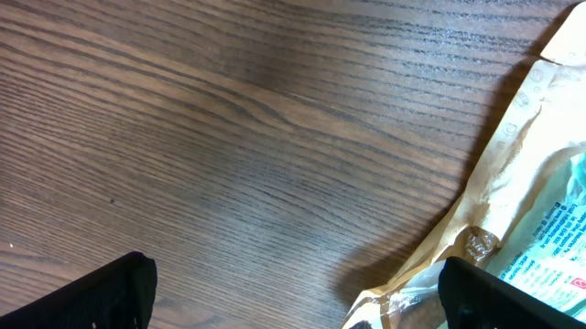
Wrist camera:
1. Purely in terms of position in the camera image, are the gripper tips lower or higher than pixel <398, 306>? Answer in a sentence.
In the camera image, the gripper tips appear higher than pixel <398, 306>.
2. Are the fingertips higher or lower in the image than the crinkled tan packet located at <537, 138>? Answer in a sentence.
In the image, the fingertips appear lower than the crinkled tan packet located at <537, 138>.
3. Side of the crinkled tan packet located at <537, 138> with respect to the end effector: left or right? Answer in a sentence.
To bring the tool in line with the crinkled tan packet located at <537, 138>, nudge it right.
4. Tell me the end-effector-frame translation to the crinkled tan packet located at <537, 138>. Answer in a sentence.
Using the gripper's own axes, the move from the fingertips to the crinkled tan packet located at <537, 138> is 0.115 metres to the right, 0.023 metres up and 0.059 metres forward.
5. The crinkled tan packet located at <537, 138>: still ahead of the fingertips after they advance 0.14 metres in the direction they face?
No.
